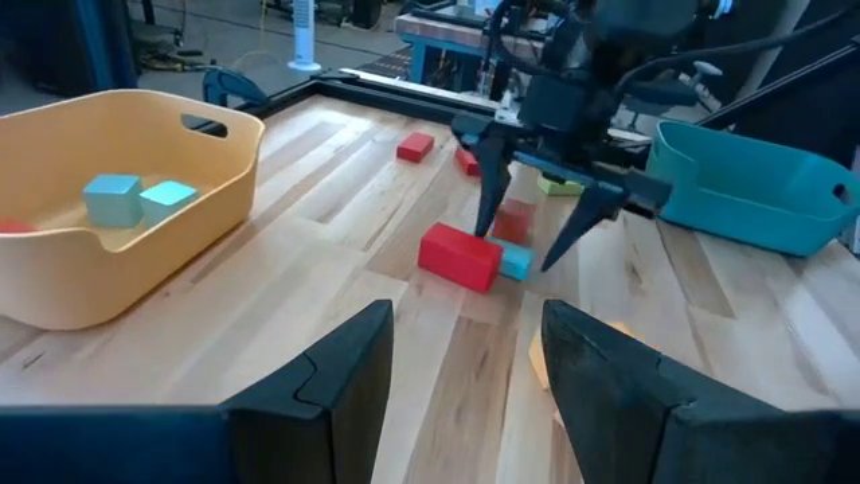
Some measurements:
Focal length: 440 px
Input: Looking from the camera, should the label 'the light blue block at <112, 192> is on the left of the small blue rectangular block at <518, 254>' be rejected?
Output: No
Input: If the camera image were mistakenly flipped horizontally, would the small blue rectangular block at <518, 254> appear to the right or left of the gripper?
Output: Left
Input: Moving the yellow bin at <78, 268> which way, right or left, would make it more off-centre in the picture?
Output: Left
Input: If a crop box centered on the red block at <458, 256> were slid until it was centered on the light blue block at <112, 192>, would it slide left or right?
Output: Left
